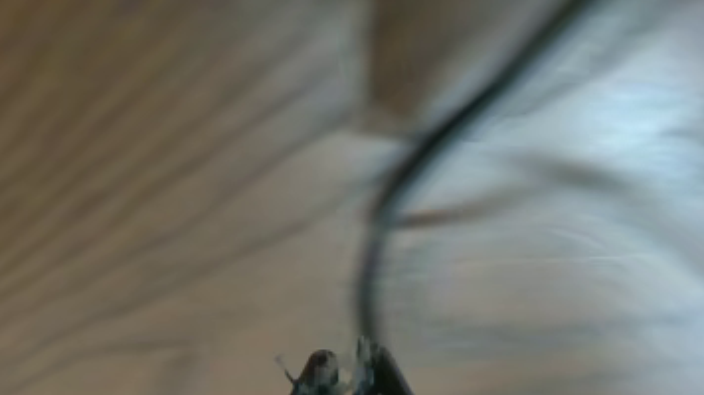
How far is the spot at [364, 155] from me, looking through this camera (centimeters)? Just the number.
11.3

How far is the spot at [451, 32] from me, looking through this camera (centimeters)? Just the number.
9.5

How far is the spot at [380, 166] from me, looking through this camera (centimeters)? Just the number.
11.4

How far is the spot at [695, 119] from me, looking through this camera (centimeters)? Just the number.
9.8

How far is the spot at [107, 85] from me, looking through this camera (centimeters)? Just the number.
11.2

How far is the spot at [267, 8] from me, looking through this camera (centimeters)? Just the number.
9.7

